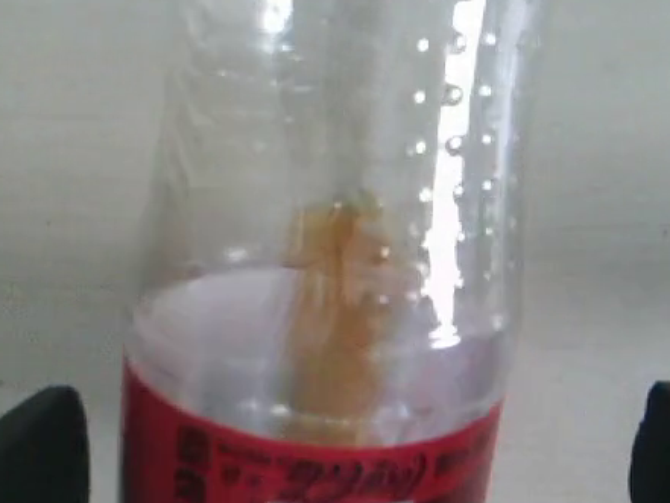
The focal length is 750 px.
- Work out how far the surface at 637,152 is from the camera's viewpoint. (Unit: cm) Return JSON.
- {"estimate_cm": 13.6}
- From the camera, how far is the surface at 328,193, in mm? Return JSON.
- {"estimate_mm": 151}
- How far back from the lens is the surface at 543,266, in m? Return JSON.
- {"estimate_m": 0.145}
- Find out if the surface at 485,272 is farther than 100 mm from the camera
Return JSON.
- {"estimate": true}
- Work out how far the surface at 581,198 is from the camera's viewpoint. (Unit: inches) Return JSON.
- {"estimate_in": 5.5}
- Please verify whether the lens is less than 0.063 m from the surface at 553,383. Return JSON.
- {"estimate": false}
